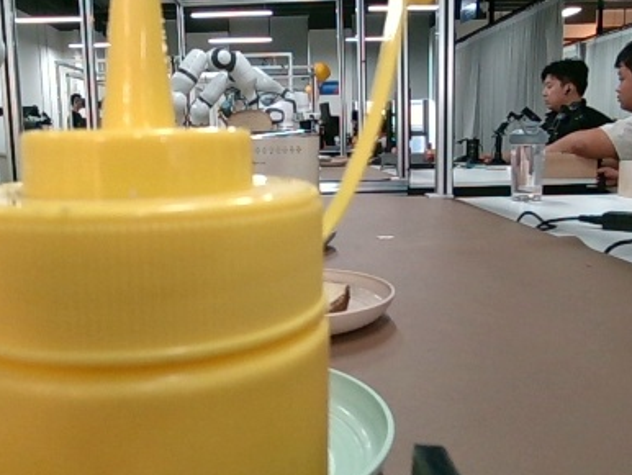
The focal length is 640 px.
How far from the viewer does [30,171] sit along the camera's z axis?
9.3 cm

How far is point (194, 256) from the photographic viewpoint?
0.288ft

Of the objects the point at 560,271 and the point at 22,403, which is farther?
the point at 560,271

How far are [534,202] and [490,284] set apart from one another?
93.1 centimetres

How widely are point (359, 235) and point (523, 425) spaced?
726 mm

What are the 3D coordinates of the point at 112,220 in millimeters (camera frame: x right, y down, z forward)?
(-27, -2, 84)

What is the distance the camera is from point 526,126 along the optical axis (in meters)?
1.658

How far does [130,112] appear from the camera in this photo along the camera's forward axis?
10.0 cm

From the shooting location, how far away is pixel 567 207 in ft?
4.803

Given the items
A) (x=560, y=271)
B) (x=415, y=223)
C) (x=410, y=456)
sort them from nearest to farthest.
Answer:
1. (x=410, y=456)
2. (x=560, y=271)
3. (x=415, y=223)

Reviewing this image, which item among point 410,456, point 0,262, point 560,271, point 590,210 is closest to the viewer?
point 0,262

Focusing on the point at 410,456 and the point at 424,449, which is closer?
the point at 424,449

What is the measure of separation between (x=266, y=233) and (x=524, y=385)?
0.395 meters

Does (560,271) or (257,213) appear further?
(560,271)

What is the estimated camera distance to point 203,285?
89 millimetres

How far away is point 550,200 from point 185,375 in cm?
165.8

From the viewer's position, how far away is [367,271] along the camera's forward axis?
2.662ft

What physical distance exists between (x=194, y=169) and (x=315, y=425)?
4.8cm

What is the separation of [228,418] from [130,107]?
0.051 metres

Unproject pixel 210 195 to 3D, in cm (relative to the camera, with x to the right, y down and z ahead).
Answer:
(-1.6, -0.6, 9.4)

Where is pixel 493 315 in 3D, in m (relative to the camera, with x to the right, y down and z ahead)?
(0.167, 0.074, 0.614)

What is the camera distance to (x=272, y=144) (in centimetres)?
119.9

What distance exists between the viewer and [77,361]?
8.5 cm
